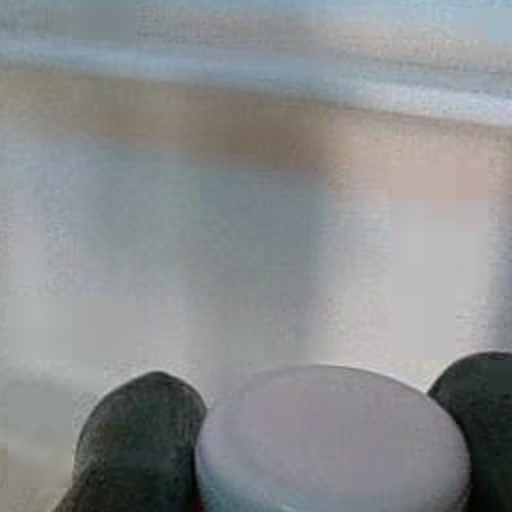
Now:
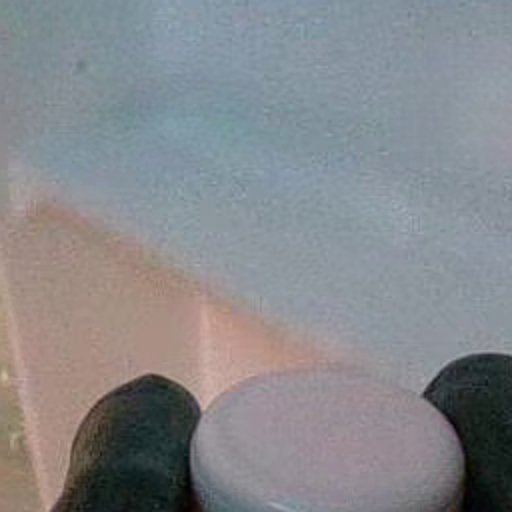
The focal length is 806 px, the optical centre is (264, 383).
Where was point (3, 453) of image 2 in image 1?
out of view
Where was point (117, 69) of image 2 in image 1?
[4, 343]
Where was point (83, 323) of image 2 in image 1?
out of view
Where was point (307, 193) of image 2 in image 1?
hidden
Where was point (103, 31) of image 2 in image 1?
out of view
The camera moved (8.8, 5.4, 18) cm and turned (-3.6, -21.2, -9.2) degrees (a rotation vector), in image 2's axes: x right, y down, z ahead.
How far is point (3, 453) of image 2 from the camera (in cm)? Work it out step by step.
Same point in image 1: out of view, so can't triangulate
Depth by eye ≈ 72.4 cm
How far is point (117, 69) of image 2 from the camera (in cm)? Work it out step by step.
Same point in image 1: (4, 343)
Lens distortion: small
With the camera's turn undone = (4, 343) rotated by (3.6, 21.2, 9.2) degrees = (322, 279)
Parallax in y = 279 − 69 = 210 px
Pixels from centre = 279 − 383 = -104 px
Depth = (focal length × move down − pixels from centre × move ahead) ÷ parallax = (806 × 5.4 − (-104) × 18) ÷ 210 = (4352.4 − (-1872)) ÷ 210 = 6224.4 ÷ 210 = 29.6 cm
